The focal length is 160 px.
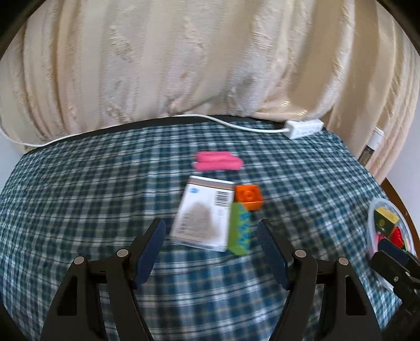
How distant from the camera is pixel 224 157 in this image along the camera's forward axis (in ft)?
0.892

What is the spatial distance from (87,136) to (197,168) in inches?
13.89

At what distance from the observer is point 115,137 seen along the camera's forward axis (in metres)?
0.341

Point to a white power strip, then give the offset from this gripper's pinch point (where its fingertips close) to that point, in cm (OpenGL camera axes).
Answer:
(305,128), offset (26.5, 17.1, -25.3)

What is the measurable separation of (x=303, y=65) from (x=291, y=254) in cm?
49.8

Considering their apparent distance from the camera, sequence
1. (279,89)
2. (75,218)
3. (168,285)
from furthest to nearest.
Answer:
1. (279,89)
2. (75,218)
3. (168,285)

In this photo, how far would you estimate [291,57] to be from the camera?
0.321 meters

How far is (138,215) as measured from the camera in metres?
0.201

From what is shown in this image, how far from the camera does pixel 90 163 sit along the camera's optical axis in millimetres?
271

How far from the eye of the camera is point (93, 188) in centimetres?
22.7

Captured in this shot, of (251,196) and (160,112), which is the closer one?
(251,196)

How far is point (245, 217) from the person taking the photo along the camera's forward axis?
187mm

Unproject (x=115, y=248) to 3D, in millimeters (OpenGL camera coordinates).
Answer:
(-119, -89, -162)

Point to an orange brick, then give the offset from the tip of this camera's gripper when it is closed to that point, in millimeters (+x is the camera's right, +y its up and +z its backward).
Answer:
(248,197), offset (52, 8, -84)

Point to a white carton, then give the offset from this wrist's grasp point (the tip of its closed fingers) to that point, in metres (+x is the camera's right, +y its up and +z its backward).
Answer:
(203, 215), offset (-0.008, -0.010, -0.059)

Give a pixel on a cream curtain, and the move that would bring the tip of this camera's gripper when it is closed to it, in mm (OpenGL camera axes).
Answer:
(184,66), offset (-61, 296, -178)

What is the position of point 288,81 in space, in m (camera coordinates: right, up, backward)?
(0.232, 0.284, -0.376)

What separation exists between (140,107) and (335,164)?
1.736ft

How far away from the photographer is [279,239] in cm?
8.5

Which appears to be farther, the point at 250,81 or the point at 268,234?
the point at 250,81

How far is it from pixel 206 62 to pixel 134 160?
0.900 feet

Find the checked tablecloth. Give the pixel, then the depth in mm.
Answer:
[79, 183], 230 mm
